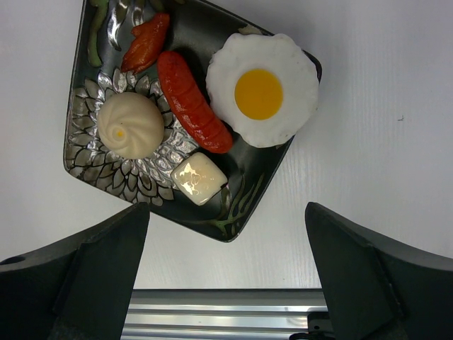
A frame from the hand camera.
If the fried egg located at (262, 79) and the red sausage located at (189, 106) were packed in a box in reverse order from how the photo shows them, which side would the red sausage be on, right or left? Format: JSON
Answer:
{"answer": "right"}
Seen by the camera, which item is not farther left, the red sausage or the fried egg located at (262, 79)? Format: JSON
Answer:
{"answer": "the fried egg"}
